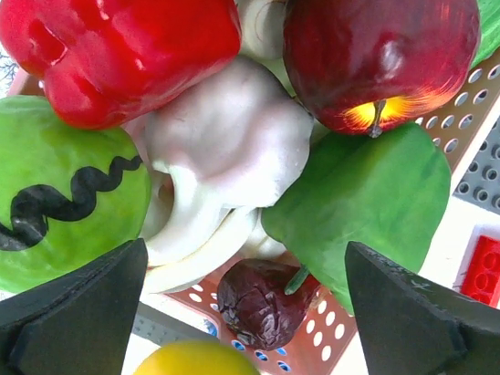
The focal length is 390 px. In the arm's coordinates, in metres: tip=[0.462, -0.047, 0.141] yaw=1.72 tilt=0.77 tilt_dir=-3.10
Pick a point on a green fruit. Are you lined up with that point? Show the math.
Green fruit: pixel (36, 185)
Going straight down, the gripper lands at: (236, 230)
Gap right in the image ≈ -0.069 m
Gap up in the image ≈ 0.027 m
Image right, in the arm's axes = (cos(yaw), sin(yaw)) = (cos(1.72), sin(1.72)) = (-0.149, 0.989)
Image up, in the arm's axes = (-sin(yaw), cos(yaw)) = (-0.989, -0.149)
Move = gap right × image right + gap up × image up = -0.069 × (-0.149, 0.989) + 0.027 × (-0.989, -0.149) = (-0.016, -0.072) m
Target = tip + move = (0.462, -0.047) + (-0.016, -0.072) = (0.446, -0.119) m
Distance to move = √((-0.016)² + (-0.072)²) = 0.074 m
Lined up (within 0.02 m)? 0.074 ≥ 0.02, so no
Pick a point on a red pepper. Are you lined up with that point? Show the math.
Red pepper: pixel (120, 39)
Going straight down, the gripper lands at: (236, 230)
Gap right in the image ≈ -0.037 m
Gap up in the image ≈ 0.068 m
Image right, in the arm's axes = (cos(yaw), sin(yaw)) = (cos(1.72), sin(1.72)) = (-0.149, 0.989)
Image up, in the arm's axes = (-sin(yaw), cos(yaw)) = (-0.989, -0.149)
Move = gap right × image right + gap up × image up = -0.037 × (-0.149, 0.989) + 0.068 × (-0.989, -0.149) = (-0.062, -0.047) m
Target = tip + move = (0.462, -0.047) + (-0.062, -0.047) = (0.400, -0.094) m
Distance to move = √((-0.062)² + (-0.047)²) = 0.078 m
Lined up (within 0.02 m)? 0.078 ≥ 0.02, so no
